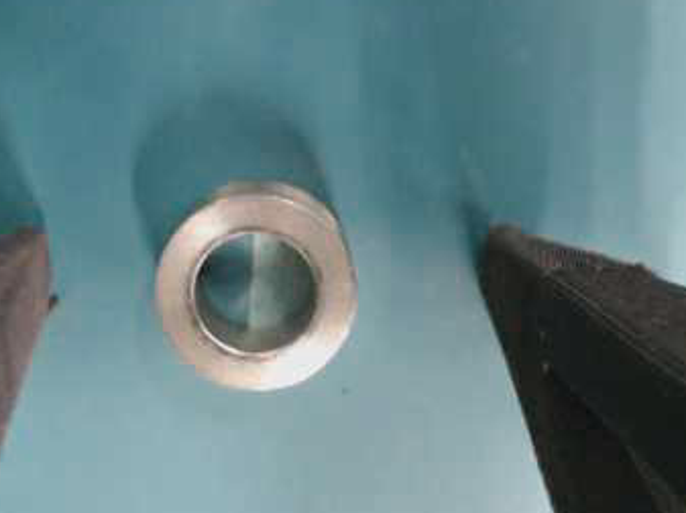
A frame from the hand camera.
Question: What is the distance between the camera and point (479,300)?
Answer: Seen from the camera, point (479,300) lies at a depth of 162 millimetres.

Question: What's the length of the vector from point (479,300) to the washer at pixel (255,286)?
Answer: The estimated distance from the washer at pixel (255,286) to point (479,300) is 28 millimetres.

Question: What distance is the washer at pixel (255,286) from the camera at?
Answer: The distance from the camera to the washer at pixel (255,286) is 160 millimetres.

